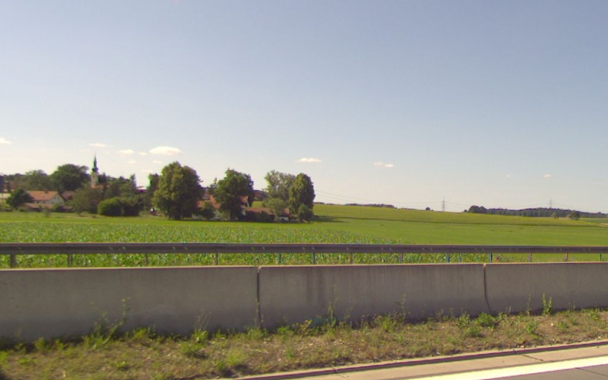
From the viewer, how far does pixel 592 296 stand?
985 centimetres

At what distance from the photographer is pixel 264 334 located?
24.1 feet

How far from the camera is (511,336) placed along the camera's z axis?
7.75 metres

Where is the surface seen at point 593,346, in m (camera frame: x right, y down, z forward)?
(3.69, 1.91, 7.48)

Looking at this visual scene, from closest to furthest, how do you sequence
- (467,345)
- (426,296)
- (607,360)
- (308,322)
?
(607,360) < (467,345) < (308,322) < (426,296)

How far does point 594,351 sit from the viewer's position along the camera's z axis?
7.04m

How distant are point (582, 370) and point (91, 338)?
518cm

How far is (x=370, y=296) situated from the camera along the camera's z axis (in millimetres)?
8460

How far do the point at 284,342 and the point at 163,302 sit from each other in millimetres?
1473

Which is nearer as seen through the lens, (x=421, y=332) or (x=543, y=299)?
(x=421, y=332)

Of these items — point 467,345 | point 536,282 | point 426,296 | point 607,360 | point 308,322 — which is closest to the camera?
point 607,360

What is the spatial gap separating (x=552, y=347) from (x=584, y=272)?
9.66 feet

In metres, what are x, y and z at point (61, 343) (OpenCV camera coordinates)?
(-2.43, 1.52, 6.83)

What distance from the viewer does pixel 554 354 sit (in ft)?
22.7

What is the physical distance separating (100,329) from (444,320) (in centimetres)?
422

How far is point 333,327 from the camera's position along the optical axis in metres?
7.65

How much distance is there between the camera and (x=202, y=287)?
7.68 meters

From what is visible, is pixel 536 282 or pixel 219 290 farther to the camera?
pixel 536 282

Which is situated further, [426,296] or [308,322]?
[426,296]

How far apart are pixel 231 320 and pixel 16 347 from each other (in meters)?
2.19

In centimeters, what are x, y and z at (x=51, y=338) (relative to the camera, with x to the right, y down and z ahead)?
(-254, 148, 687)

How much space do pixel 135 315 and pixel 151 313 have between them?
0.54 ft

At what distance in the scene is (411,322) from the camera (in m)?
8.01
